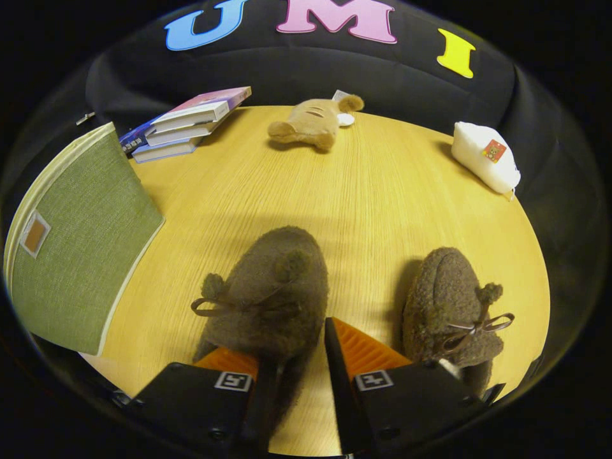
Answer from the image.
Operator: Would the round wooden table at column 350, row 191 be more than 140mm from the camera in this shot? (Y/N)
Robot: Y
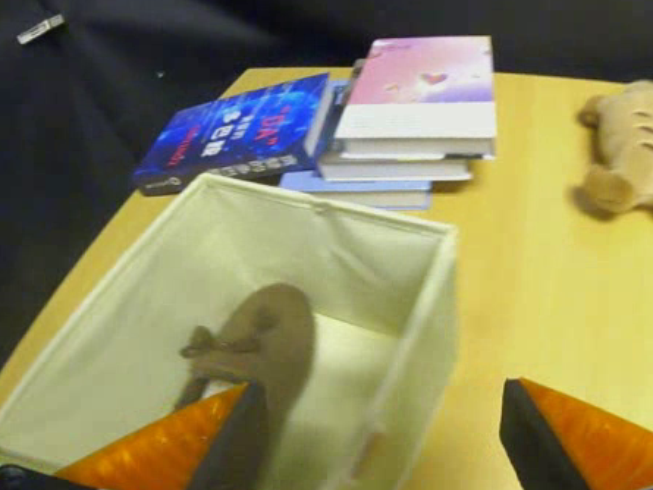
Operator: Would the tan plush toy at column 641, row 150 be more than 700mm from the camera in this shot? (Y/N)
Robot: N
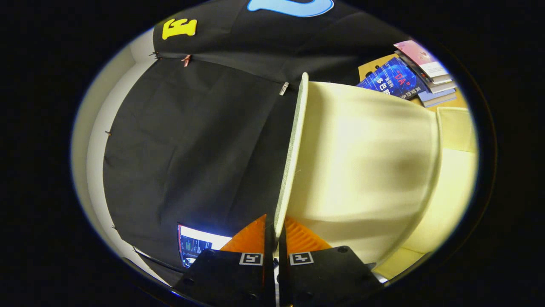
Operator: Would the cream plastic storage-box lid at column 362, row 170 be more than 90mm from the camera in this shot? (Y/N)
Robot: Y
